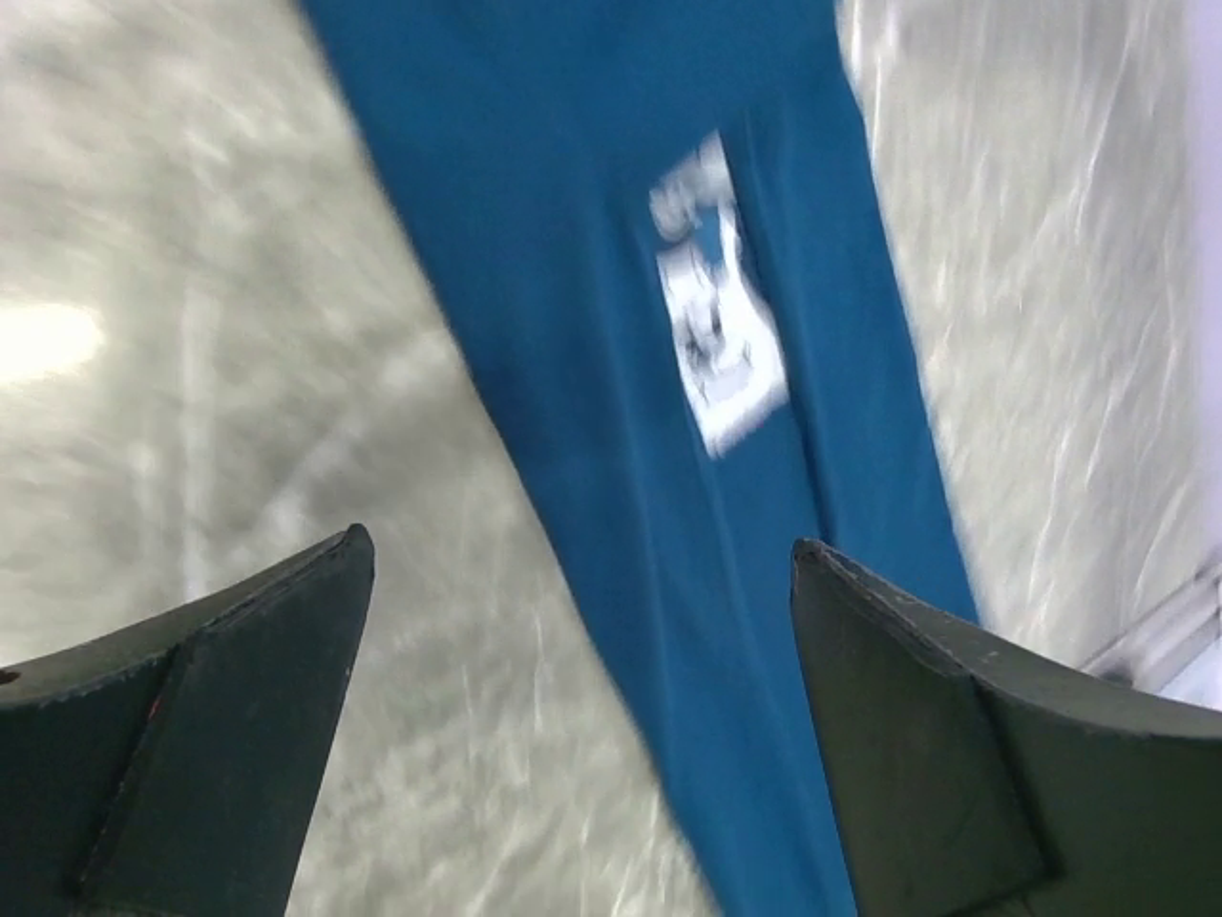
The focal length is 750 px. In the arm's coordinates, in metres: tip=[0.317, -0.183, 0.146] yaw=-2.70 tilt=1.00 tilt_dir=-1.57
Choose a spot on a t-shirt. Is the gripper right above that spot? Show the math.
T-shirt: pixel (650, 383)
Going straight down, the gripper lands at: (382, 508)
Offset right in the image: about 0.108 m
Offset up in the image: about 0.050 m
Image right, in the arm's axes = (cos(yaw), sin(yaw)) = (cos(-2.70), sin(-2.70)) = (-0.904, -0.427)
Image up, in the arm's axes = (-sin(yaw), cos(yaw)) = (0.427, -0.904)
Move = offset right * image right + offset up * image up = 0.108 * (-0.904, -0.427) + 0.050 * (0.427, -0.904) = (-0.076, -0.091) m
Goal = tip + move = (0.317, -0.183) + (-0.076, -0.091) = (0.241, -0.274) m
Length of the move = sqrt((-0.076)^2 + (-0.091)^2) = 0.119 m
Lined up (within 0.02 m)? 0.119 >= 0.02, so no
